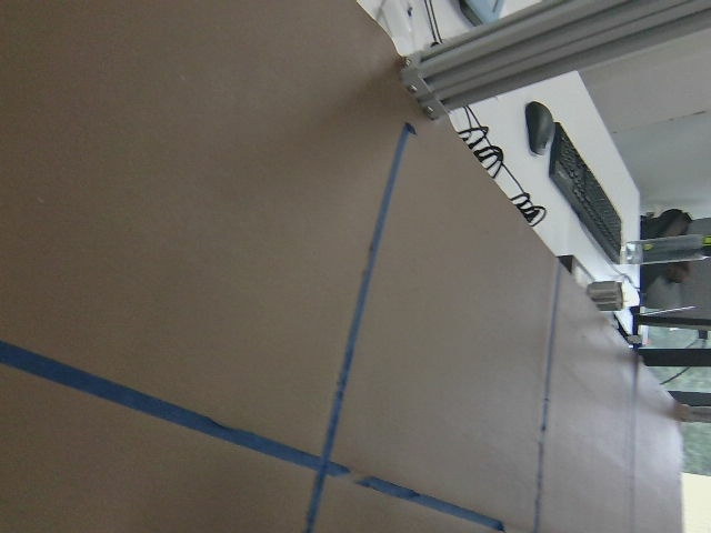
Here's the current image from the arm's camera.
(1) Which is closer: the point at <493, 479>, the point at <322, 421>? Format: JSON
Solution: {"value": "point at <322, 421>"}
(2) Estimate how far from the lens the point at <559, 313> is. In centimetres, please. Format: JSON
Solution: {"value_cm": 80.1}
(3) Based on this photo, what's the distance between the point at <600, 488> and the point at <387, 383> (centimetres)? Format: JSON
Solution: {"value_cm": 55.8}
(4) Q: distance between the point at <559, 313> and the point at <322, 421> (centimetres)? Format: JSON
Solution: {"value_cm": 50.1}
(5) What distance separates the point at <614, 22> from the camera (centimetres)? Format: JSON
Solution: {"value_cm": 43.0}
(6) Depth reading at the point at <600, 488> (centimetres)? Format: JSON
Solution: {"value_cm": 84.7}
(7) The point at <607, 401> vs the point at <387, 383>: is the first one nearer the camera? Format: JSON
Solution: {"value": false}
